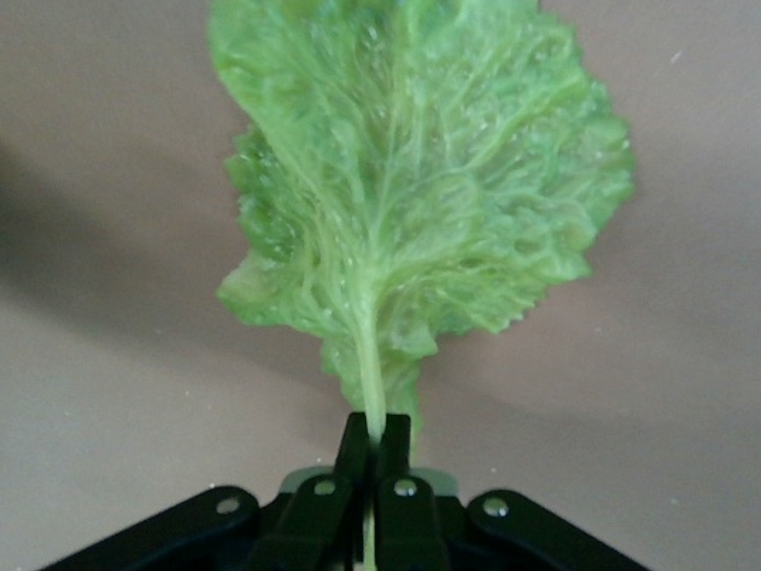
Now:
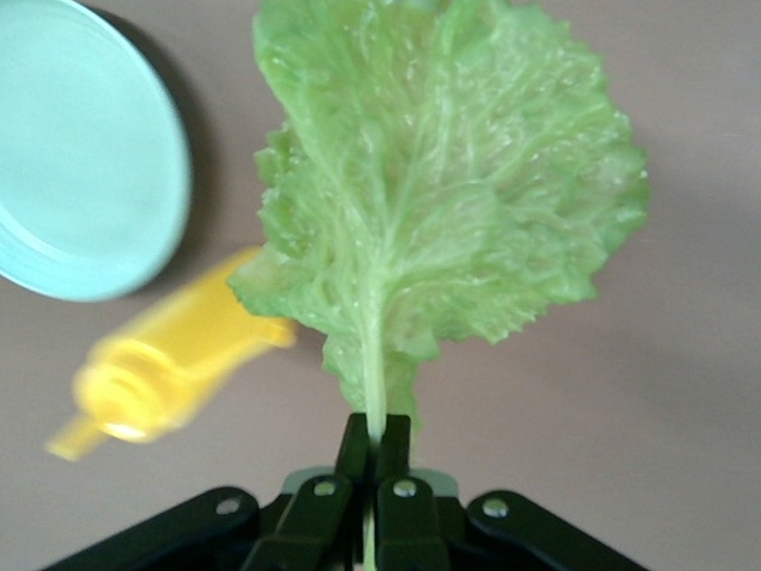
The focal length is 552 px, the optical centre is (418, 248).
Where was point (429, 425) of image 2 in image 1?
[210, 419]
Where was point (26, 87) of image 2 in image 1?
out of view
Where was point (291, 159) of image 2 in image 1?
moved
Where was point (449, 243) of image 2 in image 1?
moved
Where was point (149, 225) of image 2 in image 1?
out of view
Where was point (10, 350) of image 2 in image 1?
out of view
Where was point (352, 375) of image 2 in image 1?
moved
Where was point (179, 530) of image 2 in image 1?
on the gripper
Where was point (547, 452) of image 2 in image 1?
hidden
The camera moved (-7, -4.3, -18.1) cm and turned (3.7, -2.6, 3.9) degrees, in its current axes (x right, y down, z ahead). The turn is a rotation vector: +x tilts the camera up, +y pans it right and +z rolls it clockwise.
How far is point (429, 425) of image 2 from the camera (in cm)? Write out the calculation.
In image 1: (210, 419)
Lens distortion: small
With the camera's turn undone = (210, 419) rotated by (-3.7, 2.6, -3.9) degrees = (247, 469)
Disparity in x = 247 - 429 = -182 px
Pixels from centre = 247 - 418 = -171 px
Depth = (focal length × move right - pixels from centre × move ahead) / disparity = (552 × (-7) - (-171) × (-18.1)) / (-182) = (-3864 - 3095.1) / (-182) = -6959.1 / (-182) = 38.2 cm
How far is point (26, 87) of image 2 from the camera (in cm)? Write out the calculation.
In image 1: out of view, so can't triangulate
Depth by eye ≈ 34.8 cm
